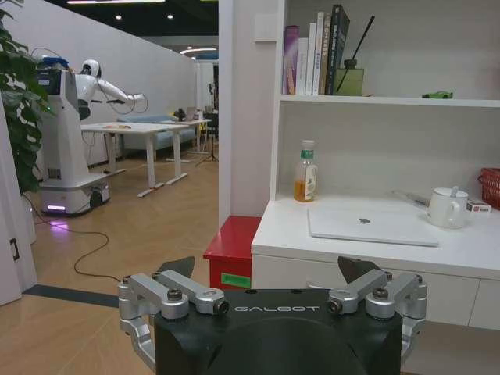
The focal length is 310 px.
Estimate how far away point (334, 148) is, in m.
1.19
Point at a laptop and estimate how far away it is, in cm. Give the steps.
Position in the image: (383, 226)
Edges: (308, 221), (428, 230)
Span in pixels = √((428 - 308)² + (230 - 221)²) = 120 px
Physical span ≈ 31.2 cm
Depth = focal length · physical span / span in pixels = 310 · 31.2 / 120 = 80.6 cm
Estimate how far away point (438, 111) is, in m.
1.09
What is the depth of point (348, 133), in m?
1.16
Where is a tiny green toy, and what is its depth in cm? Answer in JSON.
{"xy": [440, 94], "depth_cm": 92.3}
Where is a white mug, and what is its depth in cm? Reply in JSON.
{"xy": [447, 211], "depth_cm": 83.0}
